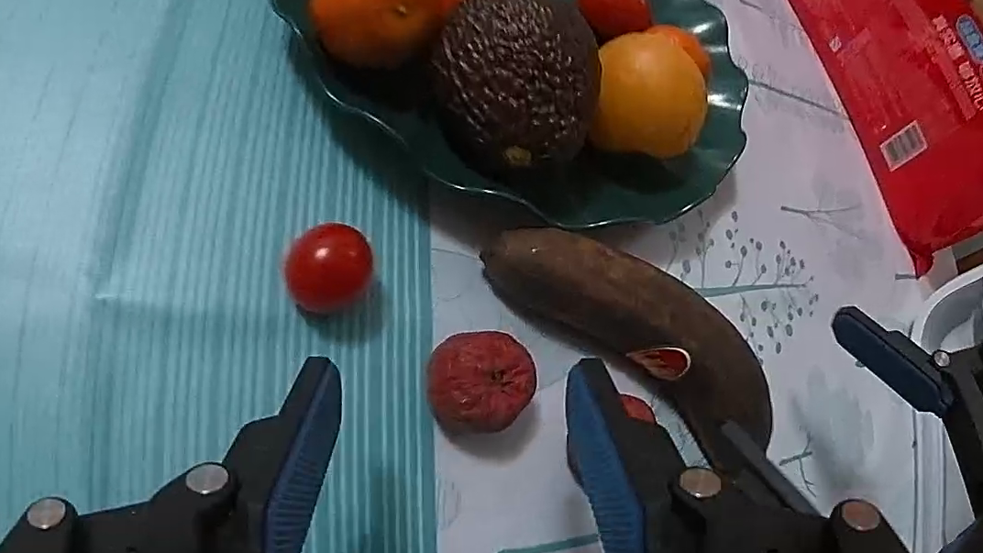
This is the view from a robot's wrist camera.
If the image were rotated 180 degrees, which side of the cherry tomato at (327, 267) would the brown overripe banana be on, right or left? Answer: left
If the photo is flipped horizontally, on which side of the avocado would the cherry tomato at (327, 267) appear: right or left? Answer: right
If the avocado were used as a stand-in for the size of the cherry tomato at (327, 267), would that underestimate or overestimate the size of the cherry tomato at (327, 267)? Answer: overestimate
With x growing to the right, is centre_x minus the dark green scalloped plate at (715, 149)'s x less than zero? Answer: yes
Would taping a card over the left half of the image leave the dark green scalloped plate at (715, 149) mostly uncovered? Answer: yes
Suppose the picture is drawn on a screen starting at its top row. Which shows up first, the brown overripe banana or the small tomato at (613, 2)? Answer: the small tomato
